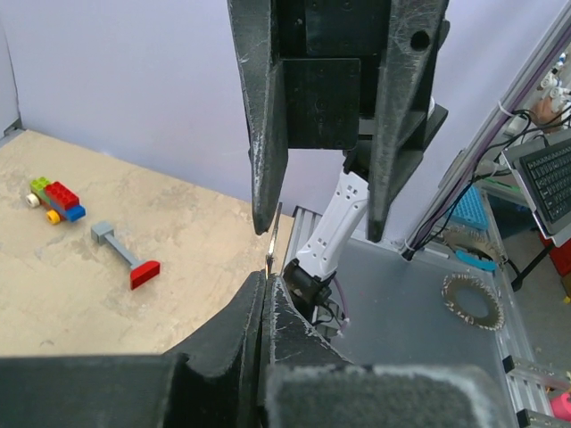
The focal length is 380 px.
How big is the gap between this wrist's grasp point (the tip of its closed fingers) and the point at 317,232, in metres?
0.49

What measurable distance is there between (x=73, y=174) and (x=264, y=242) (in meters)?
0.47

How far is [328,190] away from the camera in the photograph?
943mm

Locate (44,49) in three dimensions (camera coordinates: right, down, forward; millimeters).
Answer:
(-531, -362, 839)

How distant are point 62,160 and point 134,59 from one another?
0.986ft

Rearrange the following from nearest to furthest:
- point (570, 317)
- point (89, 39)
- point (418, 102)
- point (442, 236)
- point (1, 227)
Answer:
1. point (418, 102)
2. point (1, 227)
3. point (89, 39)
4. point (442, 236)
5. point (570, 317)

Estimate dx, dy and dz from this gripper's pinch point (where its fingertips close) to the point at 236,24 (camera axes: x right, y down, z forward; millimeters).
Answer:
(-13, -105, 13)

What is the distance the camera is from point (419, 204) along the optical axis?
2.974 ft

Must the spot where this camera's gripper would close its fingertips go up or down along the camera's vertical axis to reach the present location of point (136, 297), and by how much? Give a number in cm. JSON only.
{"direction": "down", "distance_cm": 12.8}

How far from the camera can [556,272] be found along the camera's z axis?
2.54 meters

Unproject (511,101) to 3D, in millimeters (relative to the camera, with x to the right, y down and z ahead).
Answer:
(413, -206, 695)

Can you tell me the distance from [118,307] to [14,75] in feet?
2.08

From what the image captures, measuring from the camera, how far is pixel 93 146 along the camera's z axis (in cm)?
98.1

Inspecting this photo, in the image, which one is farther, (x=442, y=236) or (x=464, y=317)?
(x=442, y=236)

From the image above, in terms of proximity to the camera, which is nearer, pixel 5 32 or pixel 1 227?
pixel 1 227

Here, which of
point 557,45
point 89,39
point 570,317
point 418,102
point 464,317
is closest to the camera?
point 418,102

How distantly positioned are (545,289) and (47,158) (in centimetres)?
271.2

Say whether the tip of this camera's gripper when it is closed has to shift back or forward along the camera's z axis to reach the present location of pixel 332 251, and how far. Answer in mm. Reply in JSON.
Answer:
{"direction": "forward", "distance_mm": 478}

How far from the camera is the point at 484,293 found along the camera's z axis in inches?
37.27

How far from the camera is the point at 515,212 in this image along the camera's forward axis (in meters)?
1.47

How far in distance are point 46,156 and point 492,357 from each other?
3.626 ft

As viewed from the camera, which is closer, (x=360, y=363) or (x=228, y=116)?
(x=360, y=363)

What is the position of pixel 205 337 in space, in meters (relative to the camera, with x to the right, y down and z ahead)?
(-0.018, 0.028, 0.085)

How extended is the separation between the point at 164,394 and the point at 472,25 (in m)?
0.78

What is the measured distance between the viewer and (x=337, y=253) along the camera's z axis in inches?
25.23

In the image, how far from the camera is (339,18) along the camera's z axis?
172mm

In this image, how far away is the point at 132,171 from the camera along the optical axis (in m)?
0.94
